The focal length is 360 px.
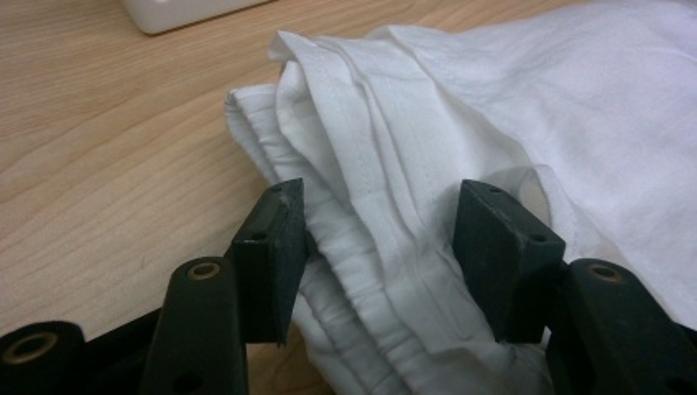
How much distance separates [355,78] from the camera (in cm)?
12.0

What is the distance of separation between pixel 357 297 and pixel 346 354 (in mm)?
16

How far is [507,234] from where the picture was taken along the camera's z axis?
77 mm

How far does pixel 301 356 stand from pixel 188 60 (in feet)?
0.462

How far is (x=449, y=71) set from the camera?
0.554 feet

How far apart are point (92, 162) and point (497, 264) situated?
5.78 inches

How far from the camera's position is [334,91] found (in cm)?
11.3

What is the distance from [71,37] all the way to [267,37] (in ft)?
0.288

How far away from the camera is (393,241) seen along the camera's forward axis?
98 mm

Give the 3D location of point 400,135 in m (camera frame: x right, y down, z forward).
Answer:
(0.016, -0.019, 0.109)

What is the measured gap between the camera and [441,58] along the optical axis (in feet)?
0.562

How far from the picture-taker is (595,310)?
5.9 cm

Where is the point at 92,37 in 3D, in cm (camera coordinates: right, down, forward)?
(-11.7, -7.4, 16.3)

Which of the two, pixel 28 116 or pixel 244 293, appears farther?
pixel 28 116

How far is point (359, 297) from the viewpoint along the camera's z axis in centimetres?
9.4

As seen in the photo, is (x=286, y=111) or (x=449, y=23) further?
(x=449, y=23)

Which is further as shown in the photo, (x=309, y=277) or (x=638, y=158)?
(x=638, y=158)

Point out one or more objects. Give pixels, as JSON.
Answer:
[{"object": "cloth", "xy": [428, 148]}]
